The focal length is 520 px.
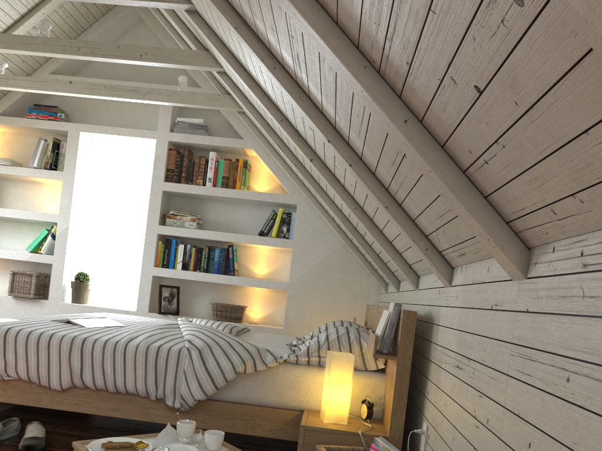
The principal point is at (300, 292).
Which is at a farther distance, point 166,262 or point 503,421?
point 166,262

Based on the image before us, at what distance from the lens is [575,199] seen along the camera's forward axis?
0.69m

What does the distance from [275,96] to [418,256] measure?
0.86 metres

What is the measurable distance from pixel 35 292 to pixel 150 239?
0.99 m

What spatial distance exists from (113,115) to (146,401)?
9.66 ft

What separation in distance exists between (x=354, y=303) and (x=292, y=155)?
141 cm

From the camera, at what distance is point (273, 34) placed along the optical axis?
4.65 ft

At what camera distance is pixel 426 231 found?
4.95 ft

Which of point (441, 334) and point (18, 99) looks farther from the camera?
point (18, 99)

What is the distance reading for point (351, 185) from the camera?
78.9 inches

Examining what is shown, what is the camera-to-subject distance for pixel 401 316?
1796 millimetres

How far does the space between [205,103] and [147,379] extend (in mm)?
2084

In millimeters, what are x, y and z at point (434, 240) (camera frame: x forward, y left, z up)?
(1504, -387, 152)

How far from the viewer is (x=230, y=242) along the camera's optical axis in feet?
13.1

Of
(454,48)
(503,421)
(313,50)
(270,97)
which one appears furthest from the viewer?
(270,97)

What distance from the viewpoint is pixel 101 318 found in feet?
8.36

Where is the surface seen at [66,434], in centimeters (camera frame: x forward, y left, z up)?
(223, 101, -61)

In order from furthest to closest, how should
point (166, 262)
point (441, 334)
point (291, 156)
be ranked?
point (166, 262)
point (291, 156)
point (441, 334)

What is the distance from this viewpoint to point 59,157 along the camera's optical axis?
13.2 feet

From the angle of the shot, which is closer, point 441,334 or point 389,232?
point 441,334

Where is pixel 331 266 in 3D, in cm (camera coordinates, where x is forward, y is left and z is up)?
(385, -23, 19)

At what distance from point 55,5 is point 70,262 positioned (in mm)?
1819

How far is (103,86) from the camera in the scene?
11.2 feet
